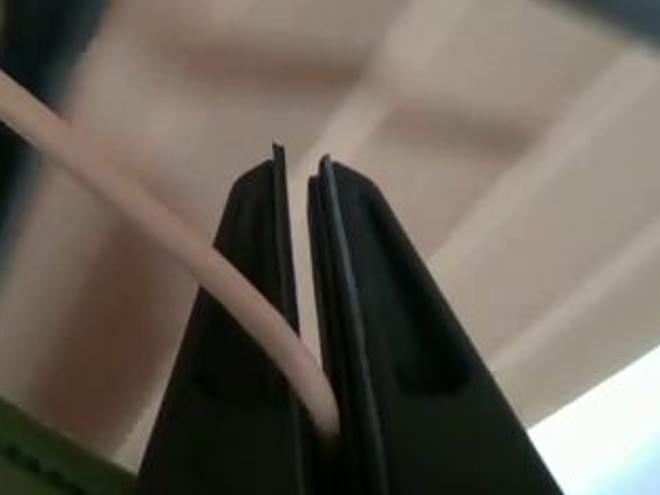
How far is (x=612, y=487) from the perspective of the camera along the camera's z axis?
921mm

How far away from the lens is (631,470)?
0.905 metres

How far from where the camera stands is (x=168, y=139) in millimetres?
474

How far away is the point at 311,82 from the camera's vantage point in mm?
484

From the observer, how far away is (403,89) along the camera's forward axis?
510 millimetres

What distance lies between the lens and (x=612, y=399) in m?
0.911

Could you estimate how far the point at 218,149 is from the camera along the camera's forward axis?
0.505 meters
